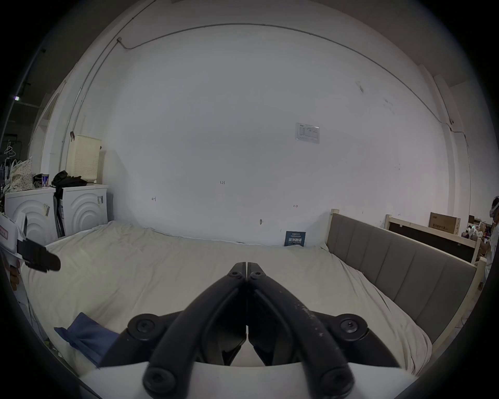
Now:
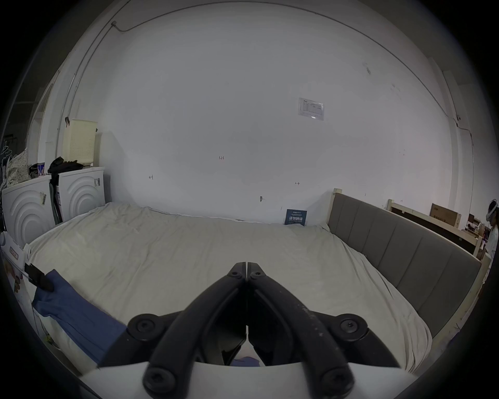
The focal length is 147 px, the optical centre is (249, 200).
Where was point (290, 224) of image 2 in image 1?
[289, 246]
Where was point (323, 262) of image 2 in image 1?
[321, 281]
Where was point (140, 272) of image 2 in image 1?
[147, 292]
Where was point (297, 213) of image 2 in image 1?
[296, 235]
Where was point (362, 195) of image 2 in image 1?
[360, 213]
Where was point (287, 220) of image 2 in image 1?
[286, 242]
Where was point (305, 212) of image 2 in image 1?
[304, 233]
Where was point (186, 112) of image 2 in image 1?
[188, 137]
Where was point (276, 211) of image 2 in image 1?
[276, 233]
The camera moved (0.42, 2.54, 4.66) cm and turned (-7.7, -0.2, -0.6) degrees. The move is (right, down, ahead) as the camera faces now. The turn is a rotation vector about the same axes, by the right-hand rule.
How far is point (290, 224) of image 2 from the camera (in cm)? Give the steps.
Same point in image 1: (289, 246)
Lens distortion: small
Without the rotation = (289, 246) rotated by (7.7, 0.2, 0.6) degrees = (288, 225)
Disparity in x = 288 - 290 = -2 px, too small to triangulate
Depth: about 116.5 cm
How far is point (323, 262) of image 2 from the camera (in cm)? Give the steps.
Same point in image 1: (321, 281)
Lens distortion: too large to triangulate
Depth: about 61.9 cm
